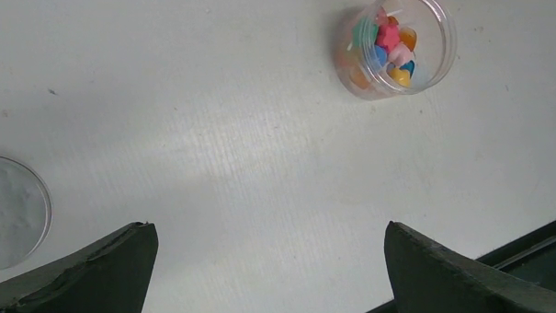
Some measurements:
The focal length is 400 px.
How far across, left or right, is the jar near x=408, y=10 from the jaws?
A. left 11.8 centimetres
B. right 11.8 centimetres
B. right 11.8 centimetres

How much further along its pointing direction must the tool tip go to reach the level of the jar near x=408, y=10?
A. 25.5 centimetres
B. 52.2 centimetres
A. 25.5 centimetres

